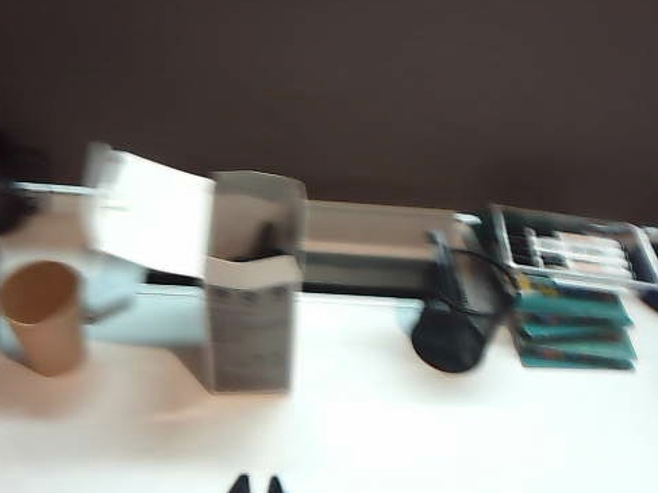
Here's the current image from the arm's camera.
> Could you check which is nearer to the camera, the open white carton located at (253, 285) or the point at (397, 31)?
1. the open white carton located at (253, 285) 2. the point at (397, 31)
1.
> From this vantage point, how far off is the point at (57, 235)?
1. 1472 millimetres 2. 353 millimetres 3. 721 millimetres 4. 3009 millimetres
3.
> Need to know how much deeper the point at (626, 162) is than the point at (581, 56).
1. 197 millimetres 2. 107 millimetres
2.
